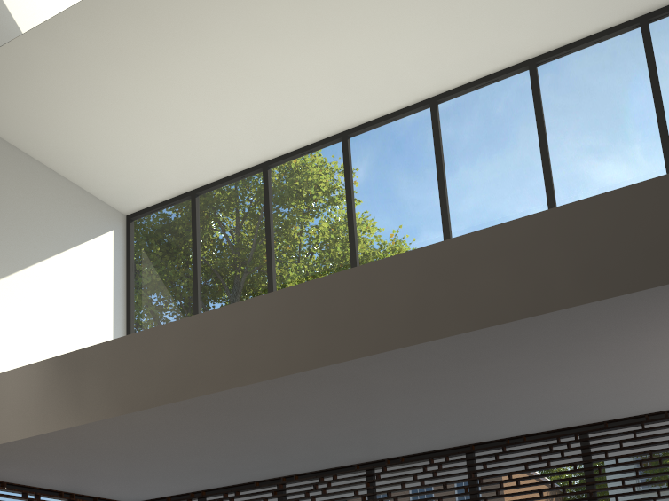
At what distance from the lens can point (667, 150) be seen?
6.00m

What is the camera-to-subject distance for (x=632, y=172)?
609cm

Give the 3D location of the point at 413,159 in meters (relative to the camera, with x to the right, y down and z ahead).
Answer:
(0.69, -0.76, 7.11)

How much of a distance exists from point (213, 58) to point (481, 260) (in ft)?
12.0

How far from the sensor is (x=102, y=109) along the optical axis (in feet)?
23.4

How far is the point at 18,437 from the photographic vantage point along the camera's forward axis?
15.9 ft

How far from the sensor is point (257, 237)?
7.64 m

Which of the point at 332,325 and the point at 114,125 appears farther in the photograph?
the point at 114,125

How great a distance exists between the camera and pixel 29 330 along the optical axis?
6.85 meters

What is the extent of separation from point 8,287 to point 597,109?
508 centimetres

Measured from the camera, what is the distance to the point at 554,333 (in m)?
3.73

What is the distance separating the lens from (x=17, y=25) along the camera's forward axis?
627 cm

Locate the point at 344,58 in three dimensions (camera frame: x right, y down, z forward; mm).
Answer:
(85, -1478, 6774)

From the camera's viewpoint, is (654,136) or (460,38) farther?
(460,38)

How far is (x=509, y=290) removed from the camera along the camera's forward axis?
3632 millimetres

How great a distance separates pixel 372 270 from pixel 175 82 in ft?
11.6

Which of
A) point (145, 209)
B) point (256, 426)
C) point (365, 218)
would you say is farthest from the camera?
point (145, 209)

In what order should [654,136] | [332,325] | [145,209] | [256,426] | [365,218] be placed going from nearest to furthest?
[332,325] → [256,426] → [654,136] → [365,218] → [145,209]

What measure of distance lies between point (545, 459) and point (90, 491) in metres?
3.90

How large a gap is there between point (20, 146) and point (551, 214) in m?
5.46

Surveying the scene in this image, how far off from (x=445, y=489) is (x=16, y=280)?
13.7 ft

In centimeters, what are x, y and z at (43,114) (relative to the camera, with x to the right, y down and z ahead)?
(-250, -111, 713)

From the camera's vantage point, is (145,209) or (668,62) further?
(145,209)
